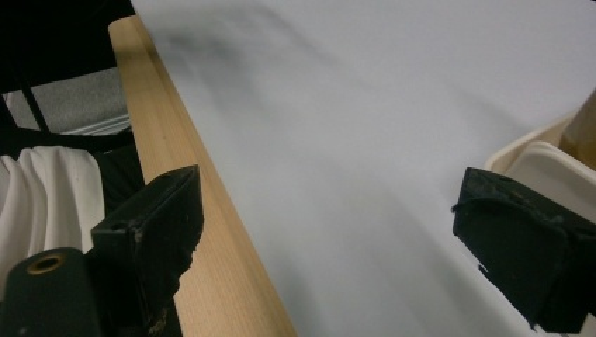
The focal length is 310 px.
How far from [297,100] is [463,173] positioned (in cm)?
15.3

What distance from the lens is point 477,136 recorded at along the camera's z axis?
0.240 metres

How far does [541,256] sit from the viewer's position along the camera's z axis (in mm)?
65

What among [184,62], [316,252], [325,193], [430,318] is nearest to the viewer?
[430,318]

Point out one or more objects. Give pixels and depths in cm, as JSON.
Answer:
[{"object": "tray", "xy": [540, 164], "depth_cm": 11.5}]

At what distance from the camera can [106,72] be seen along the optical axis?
1.465 m

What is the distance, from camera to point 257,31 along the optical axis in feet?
1.253

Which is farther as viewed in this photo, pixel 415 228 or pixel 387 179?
pixel 387 179

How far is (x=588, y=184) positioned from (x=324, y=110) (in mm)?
196

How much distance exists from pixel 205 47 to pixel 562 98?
36.5 centimetres

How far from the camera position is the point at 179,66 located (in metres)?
0.338

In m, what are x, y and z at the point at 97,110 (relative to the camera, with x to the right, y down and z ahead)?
(-0.845, -0.251, 1.285)

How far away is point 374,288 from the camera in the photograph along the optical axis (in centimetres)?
17.1

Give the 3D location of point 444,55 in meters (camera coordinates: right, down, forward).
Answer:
(0.155, -0.120, 0.318)

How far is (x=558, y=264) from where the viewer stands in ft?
0.201

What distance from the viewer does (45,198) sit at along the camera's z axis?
0.251 m

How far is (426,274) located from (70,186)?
299 millimetres

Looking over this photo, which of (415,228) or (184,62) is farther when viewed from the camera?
(184,62)
